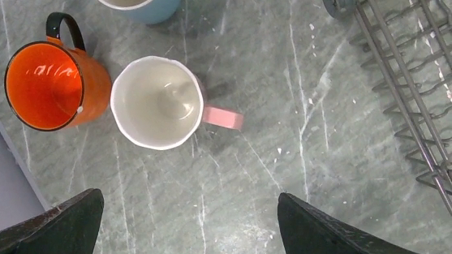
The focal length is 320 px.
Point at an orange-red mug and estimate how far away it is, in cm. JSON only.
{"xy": [58, 88], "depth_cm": 39.4}
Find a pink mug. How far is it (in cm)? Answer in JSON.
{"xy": [158, 107], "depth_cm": 39.1}
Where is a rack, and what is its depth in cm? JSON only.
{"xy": [413, 62], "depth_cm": 34.8}
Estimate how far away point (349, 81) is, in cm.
36.0
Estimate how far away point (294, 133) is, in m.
0.378
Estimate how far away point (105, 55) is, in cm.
39.1
